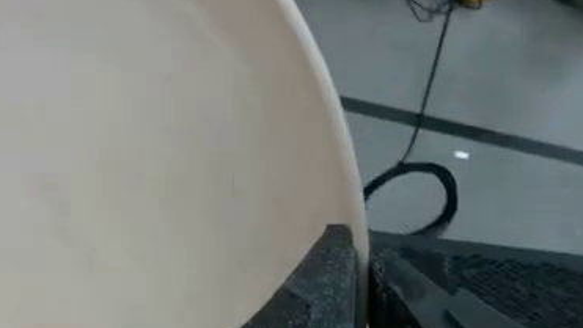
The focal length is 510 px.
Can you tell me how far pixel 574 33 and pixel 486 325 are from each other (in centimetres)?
247.7

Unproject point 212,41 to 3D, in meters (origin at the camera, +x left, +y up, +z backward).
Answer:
(0.019, 0.030, -0.123)

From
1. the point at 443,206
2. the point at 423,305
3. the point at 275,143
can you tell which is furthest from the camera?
the point at 443,206

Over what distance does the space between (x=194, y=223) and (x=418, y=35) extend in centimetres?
210.5

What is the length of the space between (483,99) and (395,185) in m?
0.622

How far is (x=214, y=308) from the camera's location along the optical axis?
136 mm

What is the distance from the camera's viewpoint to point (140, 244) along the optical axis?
0.471 feet

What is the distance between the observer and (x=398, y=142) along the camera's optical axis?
1719 mm

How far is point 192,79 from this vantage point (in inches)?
5.05

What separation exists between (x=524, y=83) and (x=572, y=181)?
0.470 meters

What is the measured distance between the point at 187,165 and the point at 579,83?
2.166 meters

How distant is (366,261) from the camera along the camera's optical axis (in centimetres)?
9.1

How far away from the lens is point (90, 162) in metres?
0.142

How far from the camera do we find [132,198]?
5.59 inches

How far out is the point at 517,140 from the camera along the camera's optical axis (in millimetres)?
1746

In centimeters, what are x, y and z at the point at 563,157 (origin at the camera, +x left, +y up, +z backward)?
(-91.6, 2.1, -170.1)

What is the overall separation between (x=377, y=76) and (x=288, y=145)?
73.02 inches

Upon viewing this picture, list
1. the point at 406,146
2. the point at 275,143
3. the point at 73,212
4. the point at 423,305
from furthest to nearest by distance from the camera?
1. the point at 406,146
2. the point at 73,212
3. the point at 275,143
4. the point at 423,305

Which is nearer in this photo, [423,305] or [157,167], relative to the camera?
[423,305]

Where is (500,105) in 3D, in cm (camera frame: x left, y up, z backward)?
(-76.4, 21.3, -185.3)

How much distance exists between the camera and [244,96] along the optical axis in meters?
0.124

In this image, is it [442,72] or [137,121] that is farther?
[442,72]
